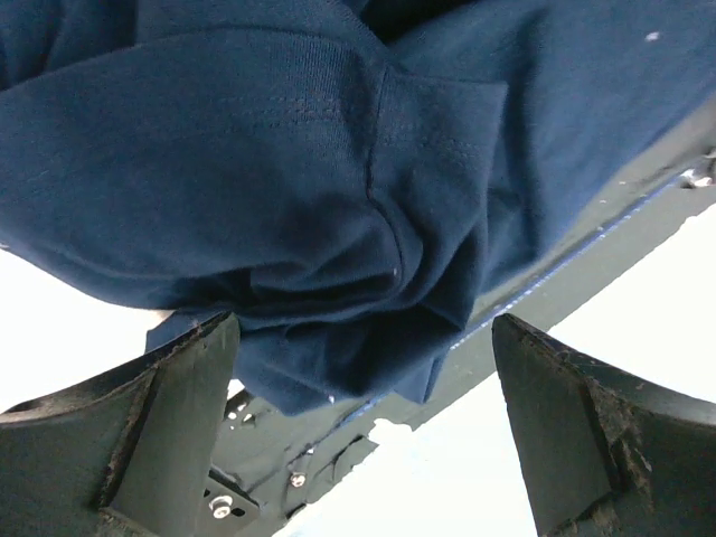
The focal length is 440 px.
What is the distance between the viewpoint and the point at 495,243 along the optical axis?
0.676ft

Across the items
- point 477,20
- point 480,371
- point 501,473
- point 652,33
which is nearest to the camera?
point 477,20

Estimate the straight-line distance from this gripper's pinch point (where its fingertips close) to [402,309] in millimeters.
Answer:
20

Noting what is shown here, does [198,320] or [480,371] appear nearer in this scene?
[198,320]

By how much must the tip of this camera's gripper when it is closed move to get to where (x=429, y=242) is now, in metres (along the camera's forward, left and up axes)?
(-0.007, -0.020, 0.028)

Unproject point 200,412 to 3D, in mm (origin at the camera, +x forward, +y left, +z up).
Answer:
(112, 42, -37)

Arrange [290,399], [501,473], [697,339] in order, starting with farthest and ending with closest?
[697,339]
[501,473]
[290,399]

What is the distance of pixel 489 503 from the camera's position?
0.425 metres

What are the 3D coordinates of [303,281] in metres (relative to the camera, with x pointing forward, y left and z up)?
(0.142, 0.019, -0.004)

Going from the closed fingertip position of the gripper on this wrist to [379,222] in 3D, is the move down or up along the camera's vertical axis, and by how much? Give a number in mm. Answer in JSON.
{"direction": "up", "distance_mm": 33}

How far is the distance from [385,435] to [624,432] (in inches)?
10.09

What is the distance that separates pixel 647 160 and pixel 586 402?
270mm

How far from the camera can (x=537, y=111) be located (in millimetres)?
153

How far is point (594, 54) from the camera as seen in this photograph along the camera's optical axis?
141mm

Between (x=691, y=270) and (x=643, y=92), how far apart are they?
28.6cm

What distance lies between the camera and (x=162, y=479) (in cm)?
9.2

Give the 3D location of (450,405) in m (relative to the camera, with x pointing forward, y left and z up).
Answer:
(0.322, -0.064, -0.101)

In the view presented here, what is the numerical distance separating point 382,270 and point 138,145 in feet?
0.254

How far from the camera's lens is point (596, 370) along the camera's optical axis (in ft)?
0.308

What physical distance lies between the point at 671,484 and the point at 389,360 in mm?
109

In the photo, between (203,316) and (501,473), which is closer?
(203,316)

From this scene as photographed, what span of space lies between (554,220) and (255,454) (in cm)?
21.8

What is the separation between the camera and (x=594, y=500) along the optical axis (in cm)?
8.0

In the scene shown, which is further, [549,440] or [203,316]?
[203,316]

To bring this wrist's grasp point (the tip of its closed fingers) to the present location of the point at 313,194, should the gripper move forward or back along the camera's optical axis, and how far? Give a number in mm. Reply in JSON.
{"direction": "back", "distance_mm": 24}

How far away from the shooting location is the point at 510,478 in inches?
16.39

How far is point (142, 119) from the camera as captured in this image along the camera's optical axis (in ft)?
0.359
